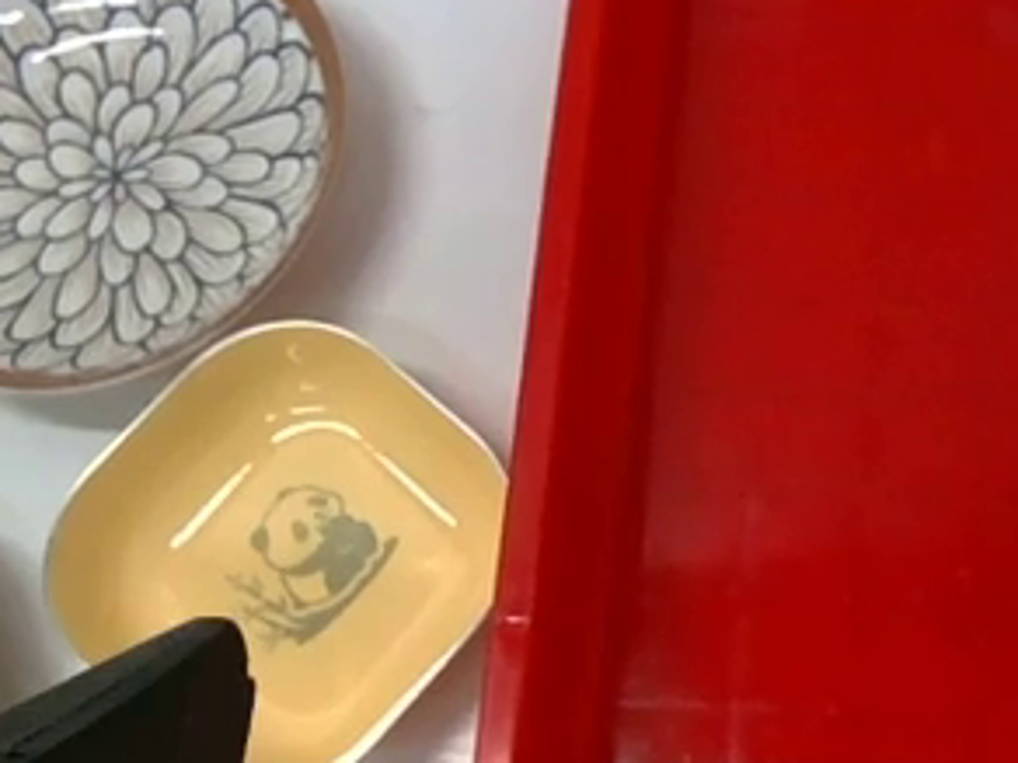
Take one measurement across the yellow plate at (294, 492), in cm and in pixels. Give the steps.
Actual span ~ 14.0 cm
Opposite edges: (137, 421), (432, 676)
Apparent span = sqrt((432 - 137)**2 + (676 - 421)**2) = 390 px
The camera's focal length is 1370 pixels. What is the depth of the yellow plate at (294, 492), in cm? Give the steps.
Distance from the camera = focal length * actual span / apparent span = 1370 * 14.0 / 390 = 49.2 cm
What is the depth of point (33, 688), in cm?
48.2
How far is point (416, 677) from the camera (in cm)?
45.1
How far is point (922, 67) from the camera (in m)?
0.522
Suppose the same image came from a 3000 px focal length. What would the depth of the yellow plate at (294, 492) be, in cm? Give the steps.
Distance from the camera = focal length * actual span / apparent span = 3000 * 14.0 / 390 = 107.7 cm
